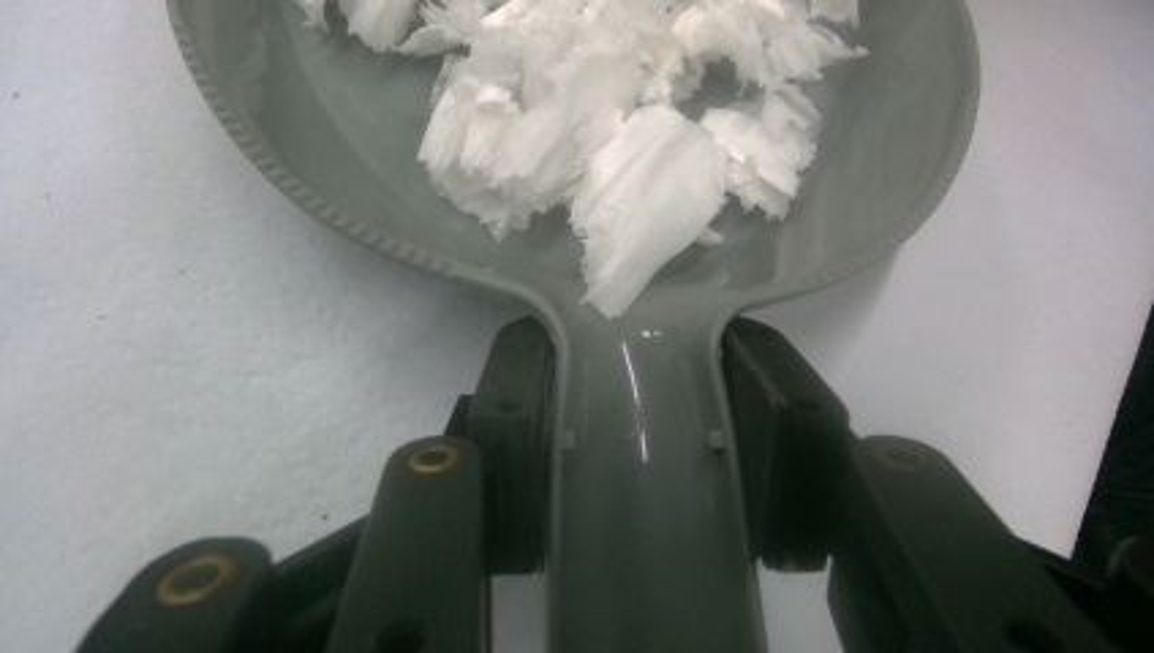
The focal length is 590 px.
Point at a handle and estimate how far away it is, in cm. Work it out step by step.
Location: (651, 559)
Opposite edges: (553, 484), (738, 484)
Size in pixels = 738 - 553 = 185 px
Real size: about 2.5 cm
Distance from the camera = focal length * real size / size in pixels = 590 * 2.5 / 185 = 8.0 cm
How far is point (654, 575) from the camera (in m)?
0.073
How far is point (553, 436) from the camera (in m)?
0.083
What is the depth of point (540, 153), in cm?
10.2
